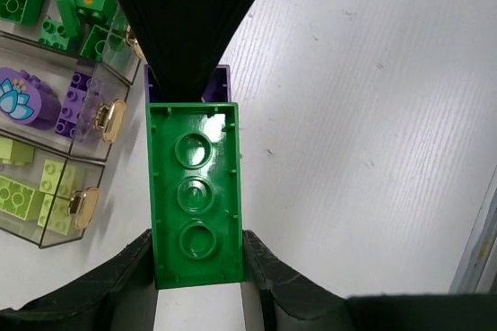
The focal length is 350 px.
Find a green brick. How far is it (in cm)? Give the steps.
Pixel: (73, 178)
Edge pixels: (58, 195), (65, 167)
Span in pixels = sqrt((65 - 58)^2 + (195 - 167)^2) = 29 px
Physical span ≈ 2.3 cm
Depth = focal length * physical span / span in pixels = 350 * 2.3 / 29 = 27.8 cm
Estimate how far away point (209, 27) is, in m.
0.109
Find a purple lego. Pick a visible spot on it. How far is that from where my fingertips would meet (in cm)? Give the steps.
Where the fingertips would meet: at (198, 237), depth ≈ 14.9 cm
Purple lego: at (25, 99), depth ≈ 32.1 cm
Forward = object depth - fingertip depth = 32.1 - 14.9 = 17.2 cm
Right of the fingertips ≈ -16.7 cm
Down from the fingertips ≈ -10.8 cm
Straight-line distance = sqrt(forward^2 + right^2 + down^2) = sqrt(17.2^2 + (-16.7)^2 + (-10.8)^2) = 26.3 cm
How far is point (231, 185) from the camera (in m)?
0.125
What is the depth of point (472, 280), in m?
0.294
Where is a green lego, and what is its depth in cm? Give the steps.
Pixel: (193, 137)
Edge pixels: (191, 103), (198, 285)
Span in pixels = sqrt((198 - 191)^2 + (285 - 103)^2) = 182 px
Physical span ≈ 6.3 cm
Depth = focal length * physical span / span in pixels = 350 * 6.3 / 182 = 12.1 cm
